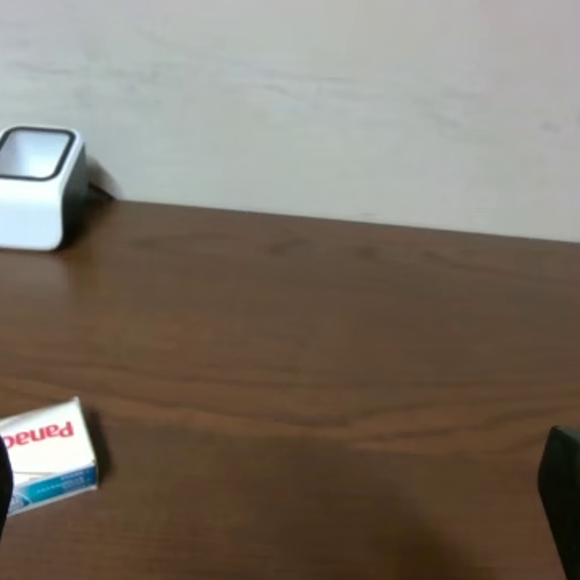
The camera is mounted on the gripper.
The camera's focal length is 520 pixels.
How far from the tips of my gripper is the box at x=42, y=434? 21cm
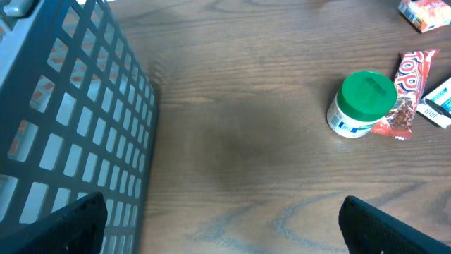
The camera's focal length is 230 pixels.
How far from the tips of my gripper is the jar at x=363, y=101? 27cm
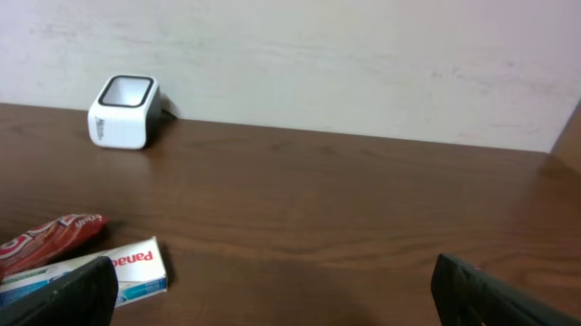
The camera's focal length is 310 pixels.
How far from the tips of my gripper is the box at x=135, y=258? 21cm
